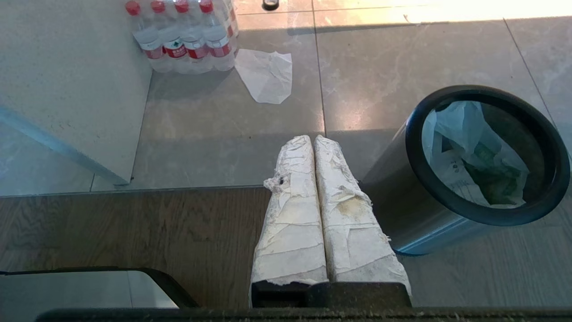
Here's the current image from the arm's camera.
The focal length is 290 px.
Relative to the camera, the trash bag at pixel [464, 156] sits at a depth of 52.3 cm.
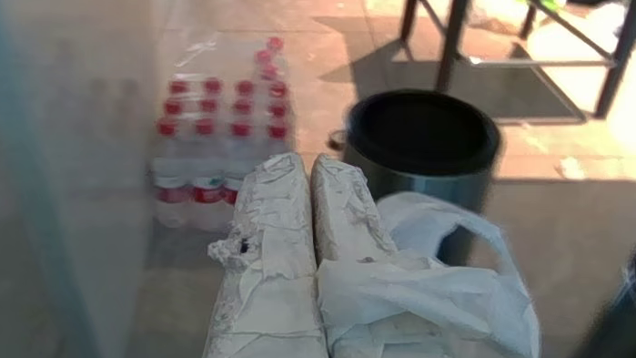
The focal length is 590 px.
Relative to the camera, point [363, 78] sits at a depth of 155.7 cm.
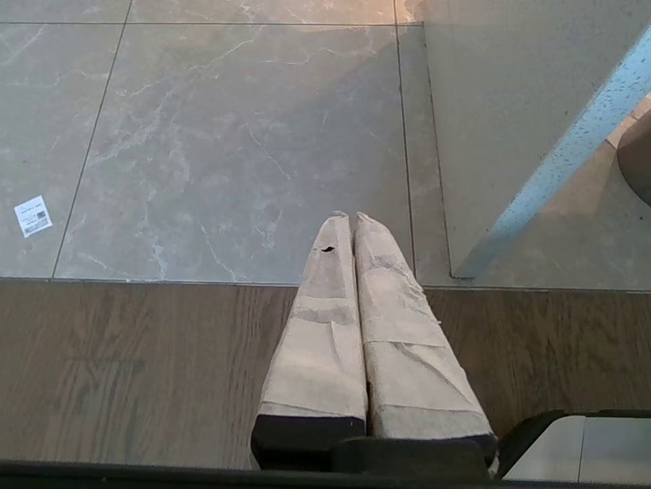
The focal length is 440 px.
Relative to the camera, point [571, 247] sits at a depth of 77.6 cm.
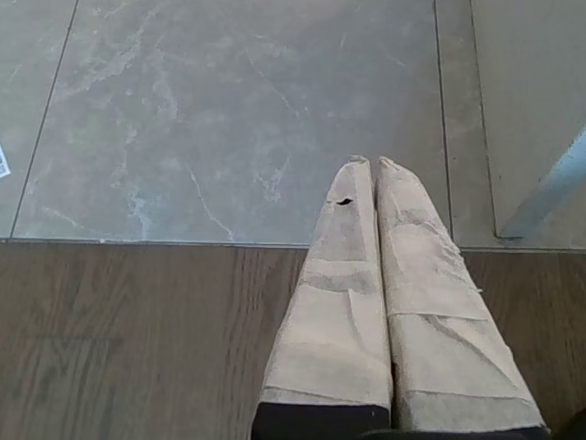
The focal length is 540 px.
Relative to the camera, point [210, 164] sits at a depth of 79.3 cm.
